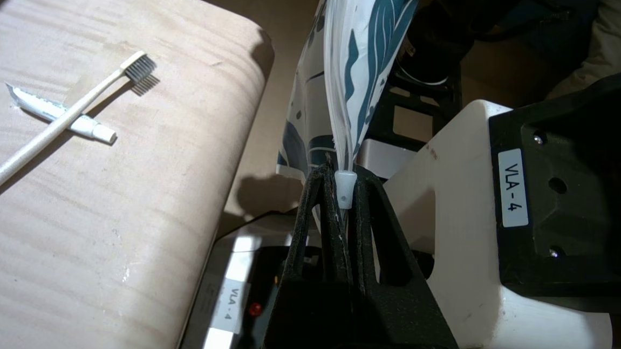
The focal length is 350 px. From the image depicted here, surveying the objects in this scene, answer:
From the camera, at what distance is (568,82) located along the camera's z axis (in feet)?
3.825

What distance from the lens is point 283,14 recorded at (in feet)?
4.670

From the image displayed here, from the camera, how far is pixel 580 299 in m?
0.137

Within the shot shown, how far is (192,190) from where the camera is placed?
26.0 cm

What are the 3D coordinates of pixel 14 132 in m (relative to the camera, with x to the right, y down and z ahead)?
(-0.200, -0.028, 0.238)

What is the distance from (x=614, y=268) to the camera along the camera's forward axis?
125mm

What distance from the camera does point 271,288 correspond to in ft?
2.363

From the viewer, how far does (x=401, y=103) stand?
0.488 meters

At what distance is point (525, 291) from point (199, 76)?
27.7cm

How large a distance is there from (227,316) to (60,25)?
552mm

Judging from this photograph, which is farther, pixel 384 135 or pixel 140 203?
pixel 384 135

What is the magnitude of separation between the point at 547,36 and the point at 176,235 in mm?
1432

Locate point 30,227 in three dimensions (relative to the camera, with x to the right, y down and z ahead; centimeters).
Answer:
(-17.3, 3.3, 21.5)

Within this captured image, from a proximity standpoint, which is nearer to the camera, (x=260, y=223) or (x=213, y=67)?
(x=213, y=67)

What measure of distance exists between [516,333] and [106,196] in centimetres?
24.9

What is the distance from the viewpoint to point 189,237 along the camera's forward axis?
249 millimetres

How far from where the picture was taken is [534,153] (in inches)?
6.57

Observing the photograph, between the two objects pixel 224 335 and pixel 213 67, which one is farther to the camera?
pixel 224 335

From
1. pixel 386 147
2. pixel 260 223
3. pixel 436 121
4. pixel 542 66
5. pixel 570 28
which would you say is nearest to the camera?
pixel 386 147

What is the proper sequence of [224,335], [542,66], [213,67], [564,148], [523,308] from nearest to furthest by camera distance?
[523,308], [564,148], [213,67], [224,335], [542,66]

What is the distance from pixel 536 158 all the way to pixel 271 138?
101.0cm

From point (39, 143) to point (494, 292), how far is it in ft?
0.902

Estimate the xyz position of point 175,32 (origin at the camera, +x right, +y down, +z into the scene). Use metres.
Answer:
(-0.119, -0.126, 0.315)
